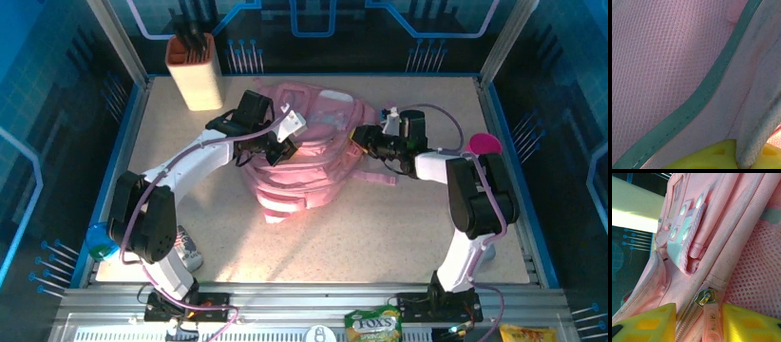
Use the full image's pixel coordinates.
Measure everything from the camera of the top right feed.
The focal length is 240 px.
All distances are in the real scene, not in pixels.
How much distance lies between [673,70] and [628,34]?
0.045m

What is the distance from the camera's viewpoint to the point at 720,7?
0.527 ft

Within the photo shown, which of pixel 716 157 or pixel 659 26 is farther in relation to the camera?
pixel 659 26

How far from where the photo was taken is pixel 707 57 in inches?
6.23

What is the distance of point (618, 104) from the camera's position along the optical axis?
0.172 m

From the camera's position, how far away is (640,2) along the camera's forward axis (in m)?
0.182

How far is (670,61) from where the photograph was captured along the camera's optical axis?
0.537 feet

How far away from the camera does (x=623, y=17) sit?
184 millimetres

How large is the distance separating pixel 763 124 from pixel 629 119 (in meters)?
0.114

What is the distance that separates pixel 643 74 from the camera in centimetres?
16.8

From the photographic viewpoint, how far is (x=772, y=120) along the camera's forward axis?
7.4cm

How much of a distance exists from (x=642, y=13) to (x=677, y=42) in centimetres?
3.7

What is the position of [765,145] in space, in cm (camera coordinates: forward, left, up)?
(8.2, -2.4, -2.2)

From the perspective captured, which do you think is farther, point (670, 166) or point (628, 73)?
point (628, 73)

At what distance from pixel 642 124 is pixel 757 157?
106mm

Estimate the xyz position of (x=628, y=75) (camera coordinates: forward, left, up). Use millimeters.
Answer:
(173, 46, 7)
